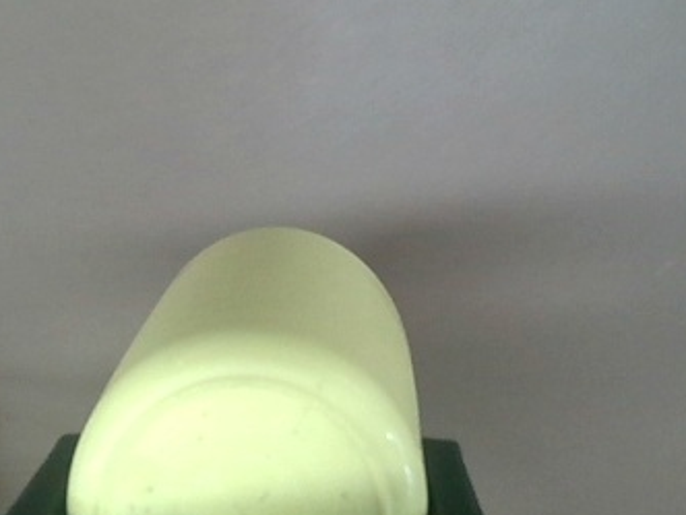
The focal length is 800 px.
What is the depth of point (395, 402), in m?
0.126
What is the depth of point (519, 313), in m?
0.356
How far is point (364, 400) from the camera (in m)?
0.119
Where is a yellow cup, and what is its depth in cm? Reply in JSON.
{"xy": [251, 487], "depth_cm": 11.8}
